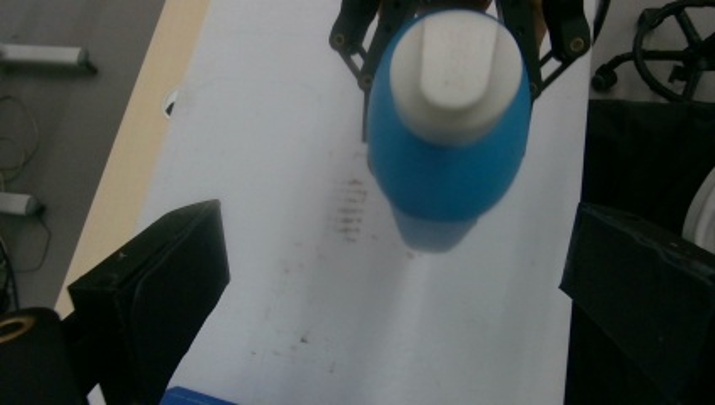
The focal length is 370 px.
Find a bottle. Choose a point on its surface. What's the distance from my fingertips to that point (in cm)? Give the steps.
Where the fingertips would meet: pixel (389, 227), depth ≈ 11.4 cm
Bottle: pixel (451, 97), depth ≈ 8.5 cm
Forward = object depth - fingertip depth = 8.5 - 11.4 = -2.9 cm
Right of the fingertips ≈ 1.2 cm
Down from the fingertips ≈ -3.2 cm
Distance = √(forward² + right² + down²) = √((-2.9)² + 1.2² + (-3.2)²) = 4.5 cm
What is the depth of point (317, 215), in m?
0.421
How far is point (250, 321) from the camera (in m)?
0.404
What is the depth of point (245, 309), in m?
0.408
